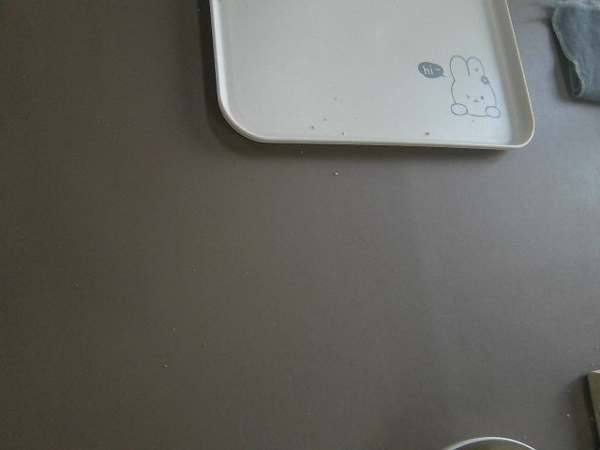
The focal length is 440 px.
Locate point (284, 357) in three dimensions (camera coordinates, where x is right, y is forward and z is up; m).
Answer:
(-0.011, 0.301, -0.090)

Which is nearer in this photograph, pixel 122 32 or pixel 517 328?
pixel 122 32

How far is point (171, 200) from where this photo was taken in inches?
11.65

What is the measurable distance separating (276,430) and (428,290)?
0.161 meters

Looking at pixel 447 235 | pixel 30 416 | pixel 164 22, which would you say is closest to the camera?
pixel 30 416

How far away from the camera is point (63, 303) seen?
260 millimetres

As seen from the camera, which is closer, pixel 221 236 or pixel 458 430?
pixel 221 236

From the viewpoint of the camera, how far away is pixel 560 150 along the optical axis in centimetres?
44.7

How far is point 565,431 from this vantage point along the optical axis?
14.69 inches

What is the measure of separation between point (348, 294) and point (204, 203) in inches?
4.91

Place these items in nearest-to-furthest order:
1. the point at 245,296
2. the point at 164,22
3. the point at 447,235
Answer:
the point at 245,296 < the point at 164,22 < the point at 447,235

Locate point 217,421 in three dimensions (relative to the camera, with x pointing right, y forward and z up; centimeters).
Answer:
(-5.2, 27.7, -12.3)

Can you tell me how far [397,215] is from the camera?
35.9 cm

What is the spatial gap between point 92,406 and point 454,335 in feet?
0.873

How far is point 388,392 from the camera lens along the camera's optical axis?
322 millimetres

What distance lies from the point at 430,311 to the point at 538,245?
0.463 ft

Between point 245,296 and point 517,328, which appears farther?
point 517,328

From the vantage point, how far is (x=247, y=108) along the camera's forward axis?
329 mm

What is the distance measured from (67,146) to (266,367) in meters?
0.194

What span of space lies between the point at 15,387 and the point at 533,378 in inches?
15.15

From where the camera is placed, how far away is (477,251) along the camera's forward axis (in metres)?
0.380

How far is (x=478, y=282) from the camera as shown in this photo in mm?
374

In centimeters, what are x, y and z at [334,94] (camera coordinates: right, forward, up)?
(2.8, 36.1, 11.0)
